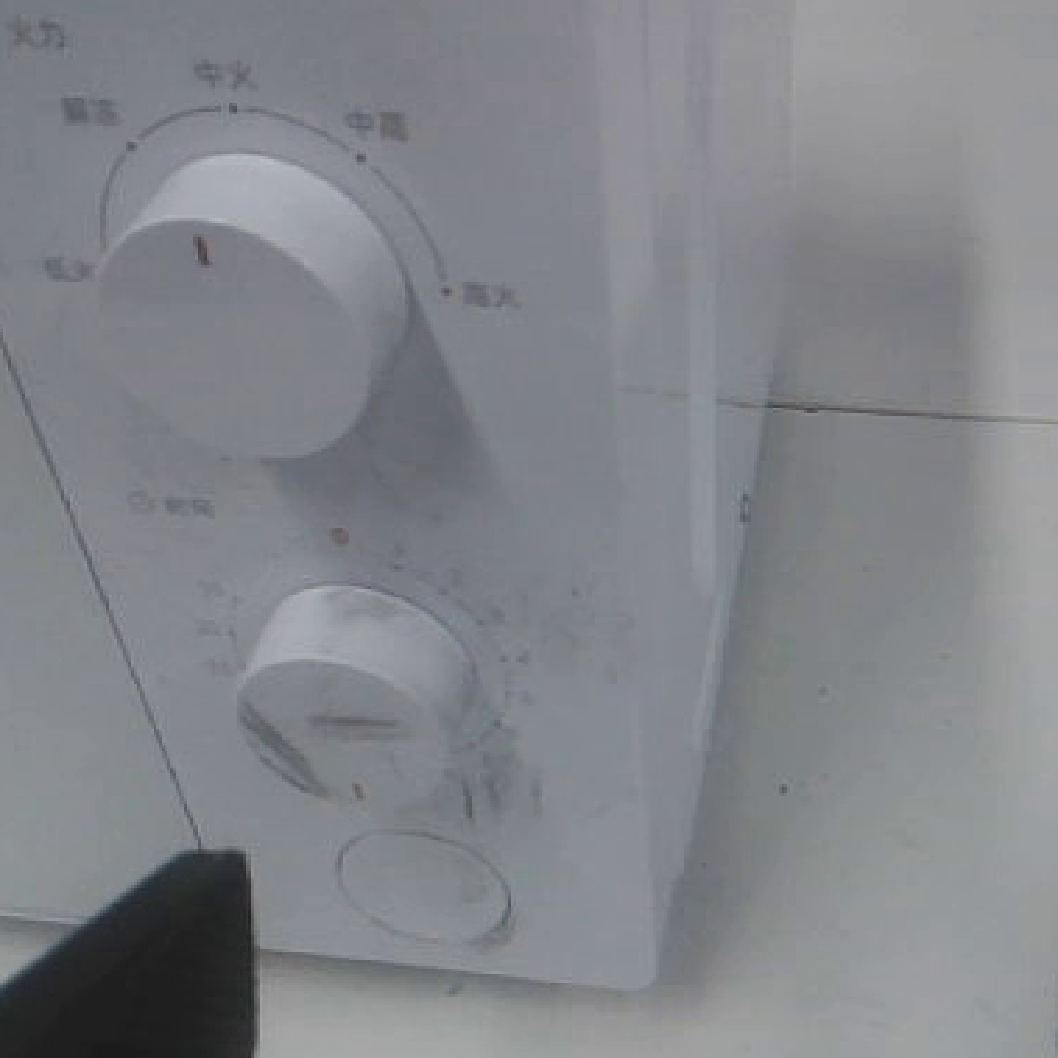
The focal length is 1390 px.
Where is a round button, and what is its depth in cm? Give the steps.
Location: (249, 291)
Edges: (171, 422), (335, 187)
Size in the image = sqrt((335 - 171)^2 + (422 - 187)^2) = 287 px
Actual size ≈ 3.9 cm
Distance from the camera = focal length * actual size / size in the image = 1390 * 3.9 / 287 = 18.9 cm
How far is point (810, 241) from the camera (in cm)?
57.8
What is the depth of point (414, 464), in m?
0.209
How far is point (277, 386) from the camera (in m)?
0.183
